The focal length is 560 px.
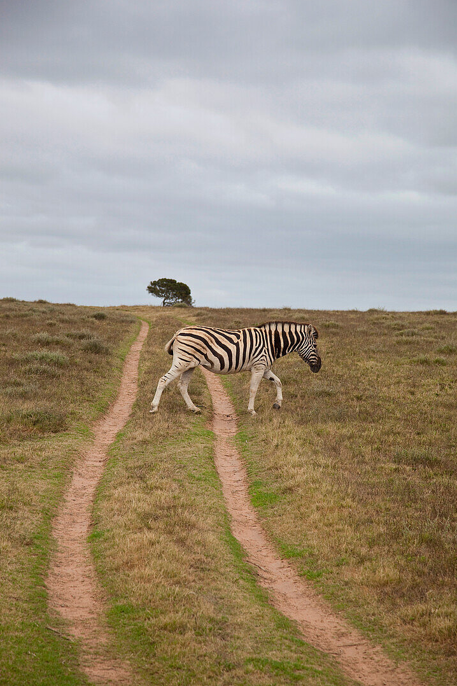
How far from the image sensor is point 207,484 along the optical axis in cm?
1276

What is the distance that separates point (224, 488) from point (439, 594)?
228 inches

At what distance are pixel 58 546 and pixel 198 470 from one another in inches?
168

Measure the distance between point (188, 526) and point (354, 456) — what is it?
564 cm

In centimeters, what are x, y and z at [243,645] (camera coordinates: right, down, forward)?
(19, 391, 715)

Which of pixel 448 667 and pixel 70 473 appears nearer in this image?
pixel 448 667

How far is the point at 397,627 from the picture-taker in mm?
7800

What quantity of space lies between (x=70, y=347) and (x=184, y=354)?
11629mm

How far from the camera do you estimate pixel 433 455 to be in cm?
1413

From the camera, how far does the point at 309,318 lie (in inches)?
1763

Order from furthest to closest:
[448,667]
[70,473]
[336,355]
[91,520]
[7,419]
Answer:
[336,355], [7,419], [70,473], [91,520], [448,667]

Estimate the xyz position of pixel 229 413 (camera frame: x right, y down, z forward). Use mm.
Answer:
(34, 2545, 19863)

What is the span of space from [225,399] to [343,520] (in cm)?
1167

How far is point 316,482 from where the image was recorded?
41.2ft

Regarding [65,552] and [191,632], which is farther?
[65,552]

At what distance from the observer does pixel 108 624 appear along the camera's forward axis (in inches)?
302

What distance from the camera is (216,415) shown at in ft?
63.7

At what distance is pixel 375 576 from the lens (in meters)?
8.89

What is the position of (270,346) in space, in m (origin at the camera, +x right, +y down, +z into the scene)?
(1.51, 0.13, 19.86)

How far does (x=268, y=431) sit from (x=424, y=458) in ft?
14.7

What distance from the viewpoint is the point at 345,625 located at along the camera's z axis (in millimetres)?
8073

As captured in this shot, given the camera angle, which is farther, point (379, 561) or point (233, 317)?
point (233, 317)

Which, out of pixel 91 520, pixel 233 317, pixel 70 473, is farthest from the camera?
pixel 233 317
